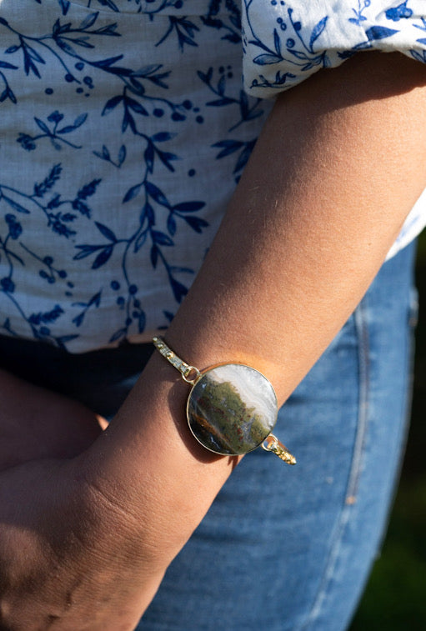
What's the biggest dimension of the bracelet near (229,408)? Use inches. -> 2.6 inches
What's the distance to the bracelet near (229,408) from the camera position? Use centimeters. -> 34.3 centimeters
